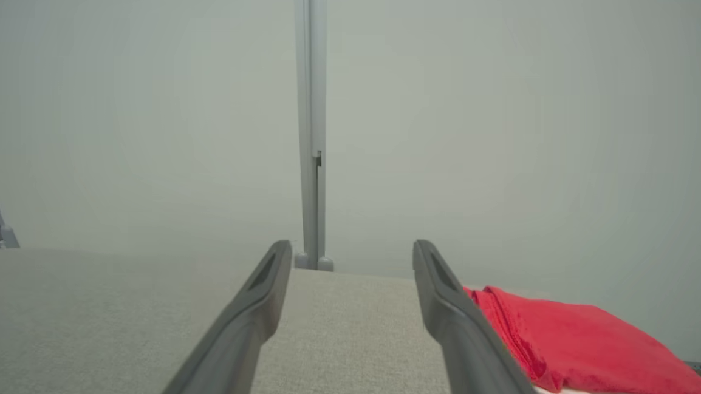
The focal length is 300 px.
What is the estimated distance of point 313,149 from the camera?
703mm

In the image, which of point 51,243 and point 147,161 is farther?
point 51,243

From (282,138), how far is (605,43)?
2.169ft

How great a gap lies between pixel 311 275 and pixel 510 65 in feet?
1.780

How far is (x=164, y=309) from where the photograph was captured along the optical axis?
33.0cm

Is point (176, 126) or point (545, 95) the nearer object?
point (545, 95)

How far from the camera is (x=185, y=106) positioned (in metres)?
0.713

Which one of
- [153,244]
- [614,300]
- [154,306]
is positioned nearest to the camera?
[154,306]

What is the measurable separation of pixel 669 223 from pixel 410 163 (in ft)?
1.876

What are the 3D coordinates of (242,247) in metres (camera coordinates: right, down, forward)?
(-0.299, 0.140, 0.807)

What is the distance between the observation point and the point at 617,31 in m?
0.551

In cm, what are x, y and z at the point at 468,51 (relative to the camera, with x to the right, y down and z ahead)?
(22.6, -27.8, 59.7)

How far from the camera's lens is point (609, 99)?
582 millimetres

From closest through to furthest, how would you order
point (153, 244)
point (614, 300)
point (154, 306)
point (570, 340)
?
point (570, 340), point (154, 306), point (614, 300), point (153, 244)

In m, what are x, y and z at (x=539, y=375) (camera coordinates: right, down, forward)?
(0.156, 0.147, 0.233)

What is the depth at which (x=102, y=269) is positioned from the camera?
422mm

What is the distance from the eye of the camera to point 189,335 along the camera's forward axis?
0.291 metres

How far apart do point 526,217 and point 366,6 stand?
552 mm

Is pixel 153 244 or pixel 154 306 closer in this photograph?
pixel 154 306

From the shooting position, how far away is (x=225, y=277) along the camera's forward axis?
413 millimetres

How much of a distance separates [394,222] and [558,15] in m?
0.502

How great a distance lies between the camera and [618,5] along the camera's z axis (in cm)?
54.0

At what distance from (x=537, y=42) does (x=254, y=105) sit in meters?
0.586
